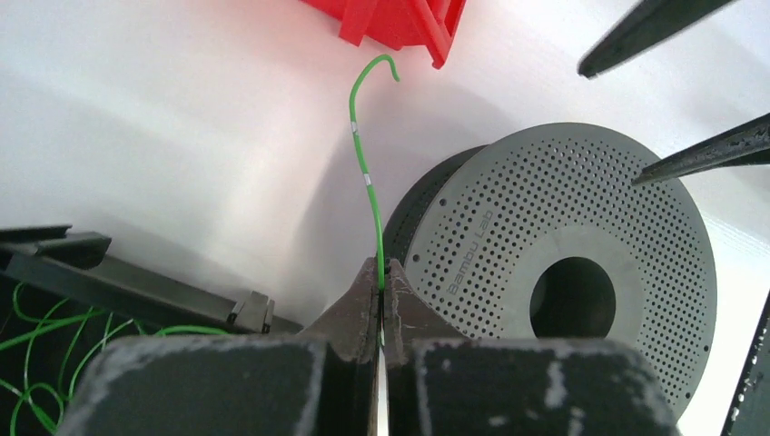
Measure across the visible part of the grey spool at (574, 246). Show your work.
Real span ≈ 19.3 cm
Edge pixels: (415, 185), (716, 301)
Apparent span = √((716 − 415)² + (301 − 185)²) = 323 px
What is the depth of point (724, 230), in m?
0.32
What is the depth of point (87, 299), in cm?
14.2
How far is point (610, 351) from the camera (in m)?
0.03
